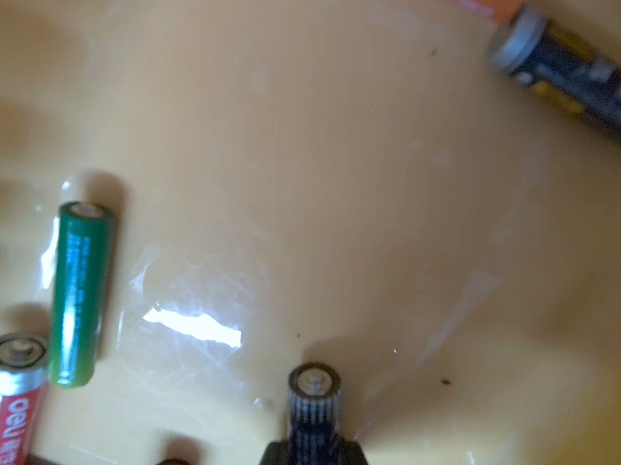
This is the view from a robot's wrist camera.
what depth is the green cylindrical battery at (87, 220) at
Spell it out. seven centimetres
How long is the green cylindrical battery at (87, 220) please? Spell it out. four centimetres
